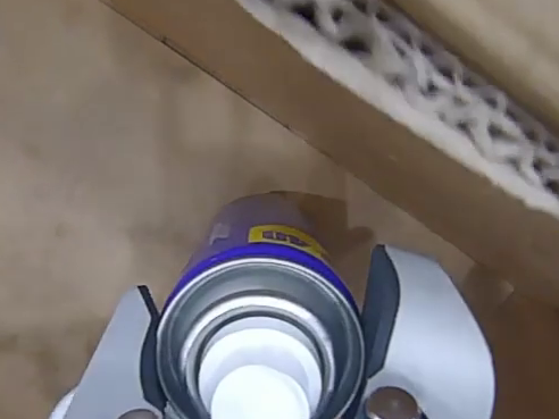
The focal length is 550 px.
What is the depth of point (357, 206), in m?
0.221
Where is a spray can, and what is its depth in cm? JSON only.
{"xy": [259, 335], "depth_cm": 9.2}
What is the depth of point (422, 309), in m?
0.104
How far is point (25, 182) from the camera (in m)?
0.220
